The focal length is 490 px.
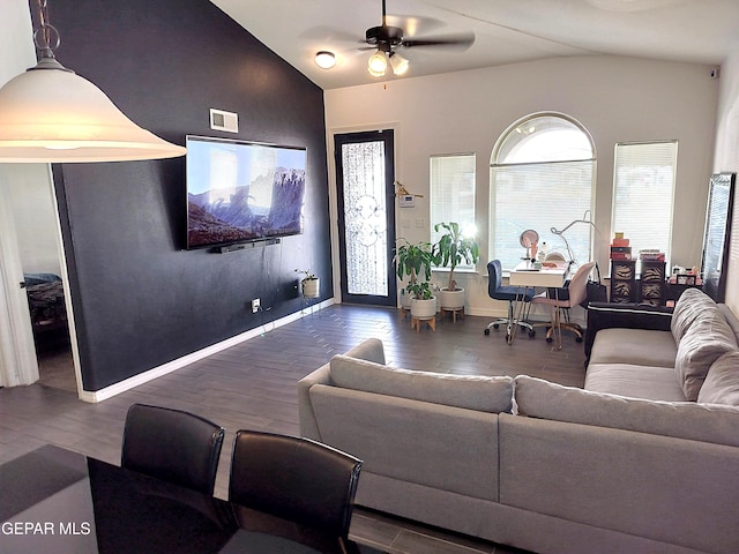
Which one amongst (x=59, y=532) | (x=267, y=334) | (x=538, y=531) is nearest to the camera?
(x=59, y=532)

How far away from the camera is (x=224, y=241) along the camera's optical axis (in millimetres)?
5055

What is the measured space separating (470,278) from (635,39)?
10.4 feet

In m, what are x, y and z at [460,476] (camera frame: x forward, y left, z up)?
(2.12, -0.40, -0.87)

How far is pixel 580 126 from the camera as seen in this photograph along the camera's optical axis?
553cm

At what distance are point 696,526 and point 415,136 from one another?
213 inches

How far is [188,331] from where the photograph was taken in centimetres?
488

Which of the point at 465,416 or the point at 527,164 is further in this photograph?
the point at 527,164

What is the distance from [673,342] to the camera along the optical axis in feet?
11.6

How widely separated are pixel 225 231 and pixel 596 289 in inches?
157

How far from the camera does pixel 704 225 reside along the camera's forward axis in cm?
489

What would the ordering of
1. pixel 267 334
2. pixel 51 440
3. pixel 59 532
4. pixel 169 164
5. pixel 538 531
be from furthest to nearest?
pixel 267 334
pixel 169 164
pixel 51 440
pixel 538 531
pixel 59 532

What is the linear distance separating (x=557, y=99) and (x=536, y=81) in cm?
33

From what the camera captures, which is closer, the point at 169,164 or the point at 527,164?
the point at 169,164

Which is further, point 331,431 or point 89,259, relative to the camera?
point 89,259

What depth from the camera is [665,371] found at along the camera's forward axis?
3002mm

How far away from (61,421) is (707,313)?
182 inches

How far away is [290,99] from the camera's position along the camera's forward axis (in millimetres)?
6176

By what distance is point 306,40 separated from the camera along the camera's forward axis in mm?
5477

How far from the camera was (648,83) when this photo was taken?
5090mm

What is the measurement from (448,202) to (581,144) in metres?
1.71

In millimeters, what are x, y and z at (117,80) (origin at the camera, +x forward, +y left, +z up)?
(4066, 2112, 1648)

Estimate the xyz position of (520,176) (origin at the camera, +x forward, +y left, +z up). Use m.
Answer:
(5.96, -1.85, 1.24)
